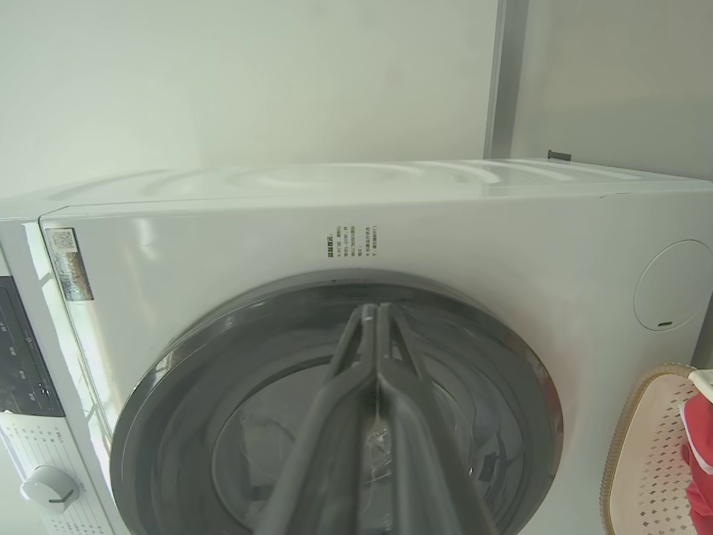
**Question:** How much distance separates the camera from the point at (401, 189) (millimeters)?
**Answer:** 436 mm

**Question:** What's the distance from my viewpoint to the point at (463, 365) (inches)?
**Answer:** 16.0 in

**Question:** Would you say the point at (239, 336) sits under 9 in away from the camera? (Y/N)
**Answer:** N

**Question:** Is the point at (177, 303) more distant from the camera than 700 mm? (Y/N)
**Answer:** N

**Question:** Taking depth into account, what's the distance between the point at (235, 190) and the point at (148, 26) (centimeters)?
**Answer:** 67.5 cm

